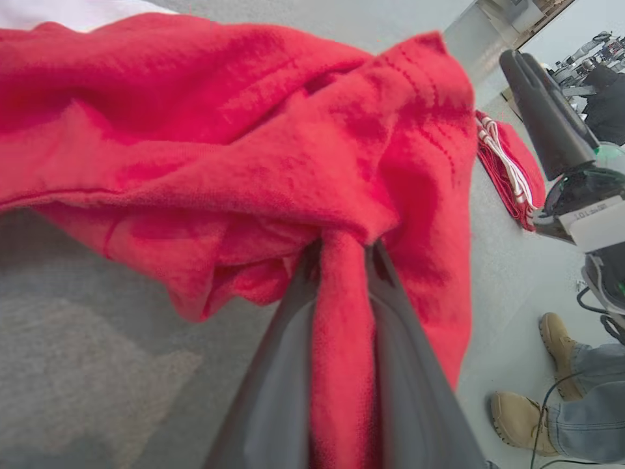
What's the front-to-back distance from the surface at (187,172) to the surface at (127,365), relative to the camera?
4.0cm

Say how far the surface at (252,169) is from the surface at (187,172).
1.9cm

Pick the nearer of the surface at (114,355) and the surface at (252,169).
the surface at (252,169)

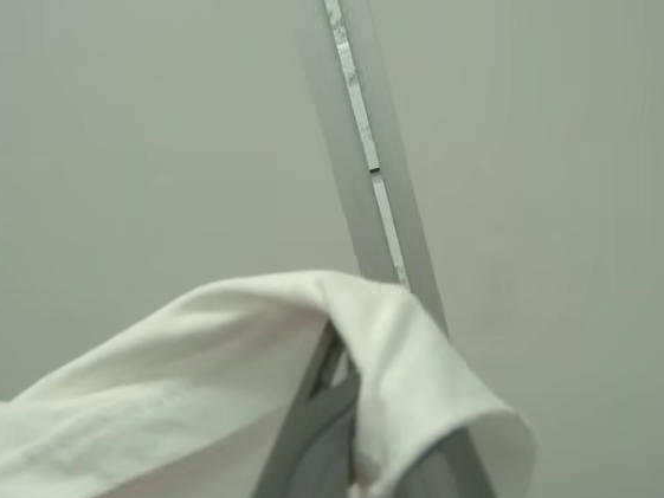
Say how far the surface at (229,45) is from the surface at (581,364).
44.5cm

